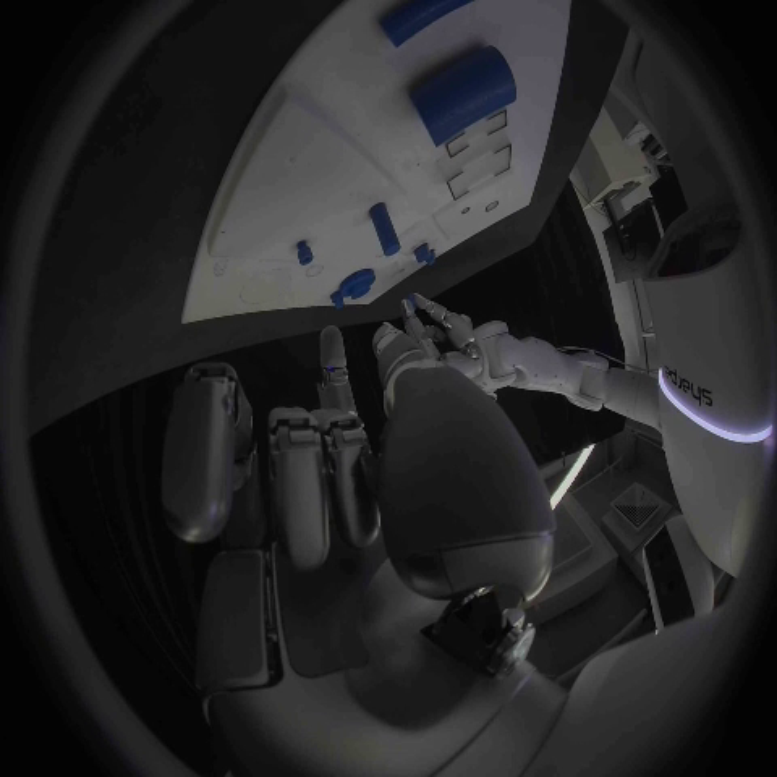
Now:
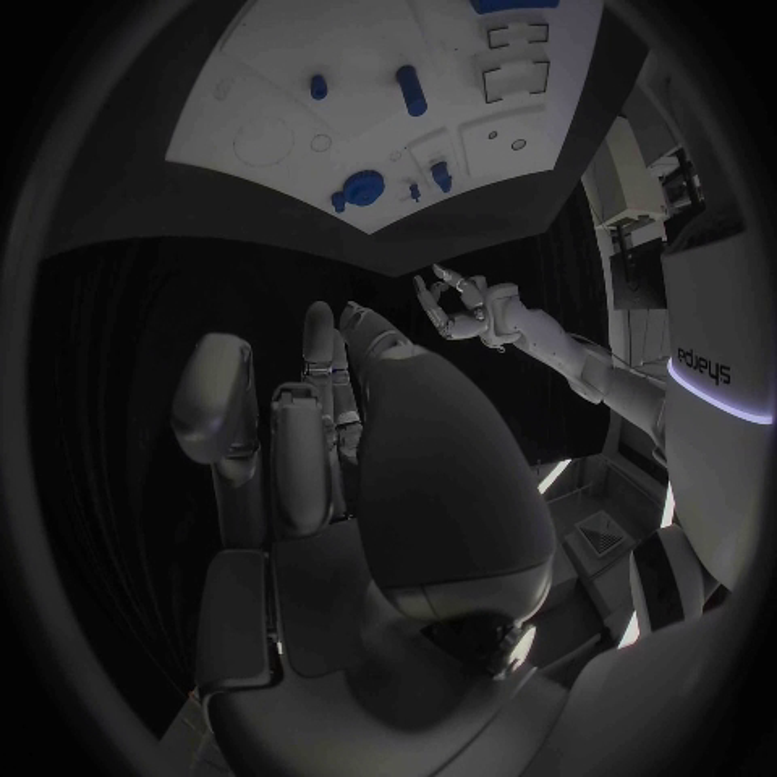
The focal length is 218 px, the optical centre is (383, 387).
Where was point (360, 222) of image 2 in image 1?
[358, 300]
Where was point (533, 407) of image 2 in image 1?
[549, 403]
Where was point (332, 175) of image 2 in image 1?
[328, 284]
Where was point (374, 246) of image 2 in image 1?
[373, 308]
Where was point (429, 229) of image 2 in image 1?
[422, 281]
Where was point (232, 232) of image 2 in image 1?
[248, 342]
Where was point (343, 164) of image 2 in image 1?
[336, 275]
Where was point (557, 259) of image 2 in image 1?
[551, 253]
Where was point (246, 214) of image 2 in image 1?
[259, 329]
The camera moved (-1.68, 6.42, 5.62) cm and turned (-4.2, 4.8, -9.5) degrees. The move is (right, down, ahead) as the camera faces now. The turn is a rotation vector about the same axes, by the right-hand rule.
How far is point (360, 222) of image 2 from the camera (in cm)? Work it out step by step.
Same point in image 1: (358, 300)
Lens distortion: too large to triangulate
Depth: about 36.9 cm
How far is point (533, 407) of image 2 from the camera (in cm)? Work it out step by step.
Same point in image 1: (549, 403)
Lens distortion: too large to triangulate
Depth: about 125.0 cm
